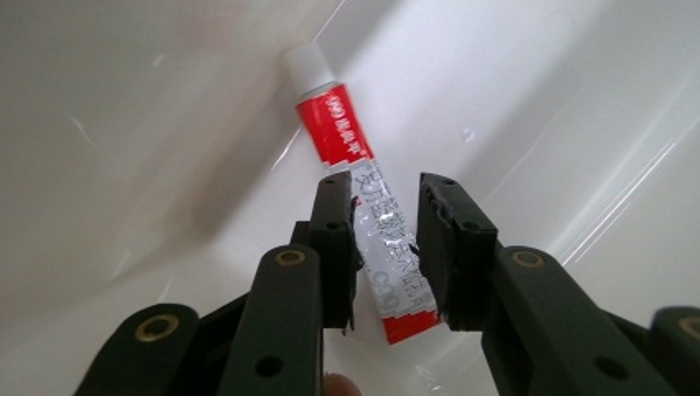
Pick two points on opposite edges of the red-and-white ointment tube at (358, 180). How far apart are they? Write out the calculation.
Physical size: about 12.6 cm
Endpoints: (305, 45), (417, 331)
Size in pixels = sqrt((417 - 305)^2 + (331 - 45)^2) = 307 px
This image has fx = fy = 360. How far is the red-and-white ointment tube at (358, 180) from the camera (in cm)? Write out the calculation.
Distance = focal length * physical size / size in pixels = 360 * 12.6 / 307 = 14.8 cm
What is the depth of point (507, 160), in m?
0.156
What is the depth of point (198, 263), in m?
0.163
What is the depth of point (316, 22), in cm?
14.4
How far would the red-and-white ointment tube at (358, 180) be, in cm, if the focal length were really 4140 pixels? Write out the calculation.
Distance = focal length * physical size / size in pixels = 4140 * 12.6 / 307 = 169.9 cm
